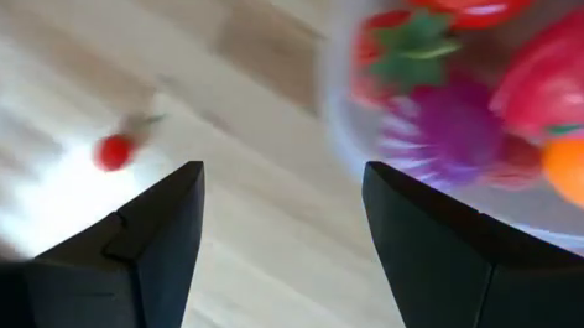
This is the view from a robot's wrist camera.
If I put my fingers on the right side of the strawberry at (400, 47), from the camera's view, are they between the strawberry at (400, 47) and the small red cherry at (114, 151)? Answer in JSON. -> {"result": "no"}
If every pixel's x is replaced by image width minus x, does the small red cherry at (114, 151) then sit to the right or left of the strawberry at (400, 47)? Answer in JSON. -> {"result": "right"}
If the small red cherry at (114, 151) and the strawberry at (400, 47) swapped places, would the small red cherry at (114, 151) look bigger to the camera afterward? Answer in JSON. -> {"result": "yes"}
